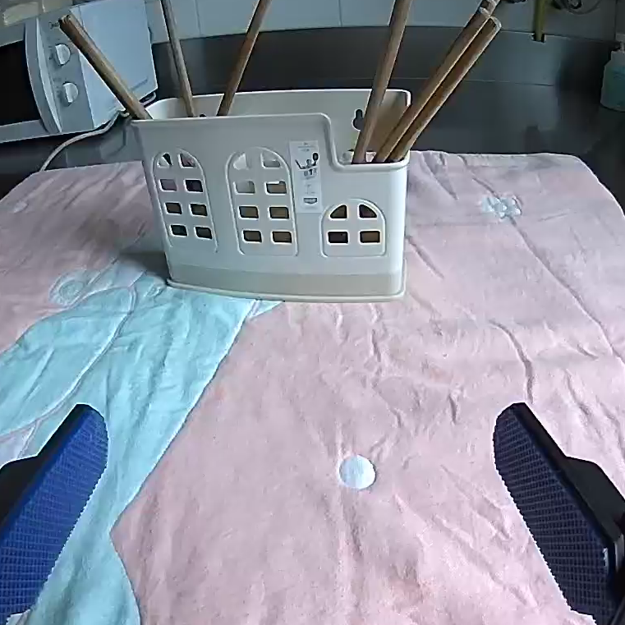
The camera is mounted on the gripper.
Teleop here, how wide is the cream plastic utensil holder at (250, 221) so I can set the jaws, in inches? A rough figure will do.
7 inches
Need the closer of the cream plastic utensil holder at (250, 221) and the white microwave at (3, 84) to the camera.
the cream plastic utensil holder
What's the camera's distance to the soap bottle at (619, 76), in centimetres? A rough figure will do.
81 centimetres
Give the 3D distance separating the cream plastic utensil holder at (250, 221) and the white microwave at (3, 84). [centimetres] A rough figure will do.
80 centimetres
